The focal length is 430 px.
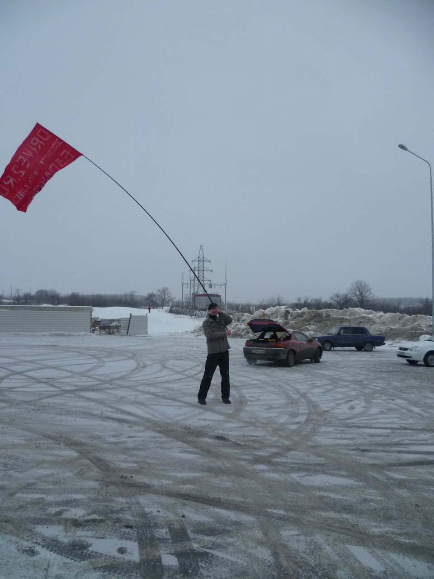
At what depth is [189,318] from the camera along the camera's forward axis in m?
63.8

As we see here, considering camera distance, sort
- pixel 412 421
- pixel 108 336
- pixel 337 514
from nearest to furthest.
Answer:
pixel 337 514 < pixel 412 421 < pixel 108 336

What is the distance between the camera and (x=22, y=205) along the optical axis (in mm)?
11164

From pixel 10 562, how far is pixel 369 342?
23.9m

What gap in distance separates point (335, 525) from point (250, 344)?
1192 centimetres

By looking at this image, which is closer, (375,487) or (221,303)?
(375,487)

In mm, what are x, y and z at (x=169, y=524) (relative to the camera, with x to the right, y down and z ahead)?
(-415, 2040, 3779)

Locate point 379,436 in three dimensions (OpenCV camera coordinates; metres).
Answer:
(2.55, 2.31, 6.82)

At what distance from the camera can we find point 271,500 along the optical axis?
431 cm

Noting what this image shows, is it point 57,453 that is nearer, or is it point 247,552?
point 247,552

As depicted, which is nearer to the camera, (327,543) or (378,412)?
(327,543)

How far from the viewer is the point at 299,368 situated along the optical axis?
15.4 m

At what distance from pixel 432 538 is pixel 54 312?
29.3m

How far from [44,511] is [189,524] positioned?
1325 millimetres

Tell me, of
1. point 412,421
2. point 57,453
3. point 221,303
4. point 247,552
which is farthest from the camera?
point 221,303

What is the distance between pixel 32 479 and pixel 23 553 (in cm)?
145

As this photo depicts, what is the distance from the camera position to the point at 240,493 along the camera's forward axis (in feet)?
14.7

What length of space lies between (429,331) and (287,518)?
101ft

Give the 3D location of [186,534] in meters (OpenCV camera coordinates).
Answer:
(-0.25, 2.04, 3.61)

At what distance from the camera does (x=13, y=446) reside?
19.1ft

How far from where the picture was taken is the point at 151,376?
1235 centimetres

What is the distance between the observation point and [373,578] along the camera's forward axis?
310 cm

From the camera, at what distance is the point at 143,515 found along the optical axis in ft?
12.8
